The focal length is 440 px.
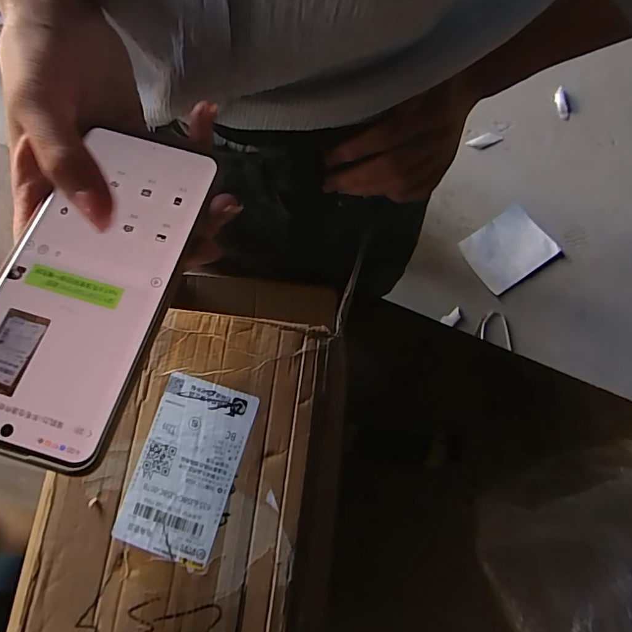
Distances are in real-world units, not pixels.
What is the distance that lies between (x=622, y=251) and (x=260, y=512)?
5.049ft

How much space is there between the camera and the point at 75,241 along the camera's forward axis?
193 mm

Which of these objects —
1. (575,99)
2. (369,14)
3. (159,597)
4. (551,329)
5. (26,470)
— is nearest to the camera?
(369,14)

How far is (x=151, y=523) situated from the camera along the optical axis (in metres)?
0.315

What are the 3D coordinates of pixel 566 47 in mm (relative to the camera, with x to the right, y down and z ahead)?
(193, -208, 351)

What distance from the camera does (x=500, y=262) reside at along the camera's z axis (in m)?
1.397

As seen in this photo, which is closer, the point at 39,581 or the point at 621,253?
the point at 39,581

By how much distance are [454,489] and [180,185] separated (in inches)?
18.25

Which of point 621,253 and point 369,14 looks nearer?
point 369,14

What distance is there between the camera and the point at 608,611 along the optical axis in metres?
0.446

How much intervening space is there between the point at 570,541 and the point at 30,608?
50.7cm

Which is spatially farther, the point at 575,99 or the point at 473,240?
the point at 575,99

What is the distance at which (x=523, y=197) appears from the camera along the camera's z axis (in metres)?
1.565

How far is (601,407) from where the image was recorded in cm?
55.5

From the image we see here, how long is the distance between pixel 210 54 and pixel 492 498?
51.1 cm

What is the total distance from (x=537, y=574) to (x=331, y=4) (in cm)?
54.4

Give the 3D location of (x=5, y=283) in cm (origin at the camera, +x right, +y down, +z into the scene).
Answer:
(-13.6, -1.4, 18.3)

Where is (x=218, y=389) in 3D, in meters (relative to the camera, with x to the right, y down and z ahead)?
(-0.079, 0.058, 0.341)

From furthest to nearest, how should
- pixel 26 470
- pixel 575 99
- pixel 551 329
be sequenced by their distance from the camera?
1. pixel 575 99
2. pixel 551 329
3. pixel 26 470

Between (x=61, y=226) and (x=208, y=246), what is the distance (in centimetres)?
6.8

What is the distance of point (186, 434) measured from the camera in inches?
13.13

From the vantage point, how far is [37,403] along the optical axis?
0.167 meters

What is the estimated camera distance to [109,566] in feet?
1.016
